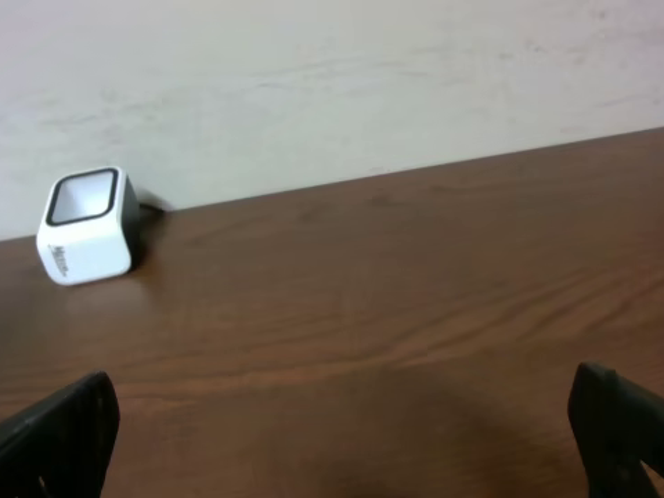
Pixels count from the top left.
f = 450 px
Q: what is distance of the point at (386, 394) to the camera
A: The point at (386, 394) is at a depth of 29.4 centimetres.
Q: depth of the point at (394, 33)
A: From the lens, the point at (394, 33) is about 51.8 centimetres away.
Q: What depth would a depth sensor at the camera report for the point at (125, 111)?
A: The point at (125, 111) lies at roughly 53.7 centimetres from the camera.
Q: Estimate the true distance between the point at (389, 421) and the point at (657, 446).
A: The point at (389, 421) and the point at (657, 446) sit about 22.0 centimetres from each other.
Q: Distance from the point at (394, 33) to the point at (591, 451)?
A: The straight-line distance between the point at (591, 451) and the point at (394, 33) is 51.9 centimetres.
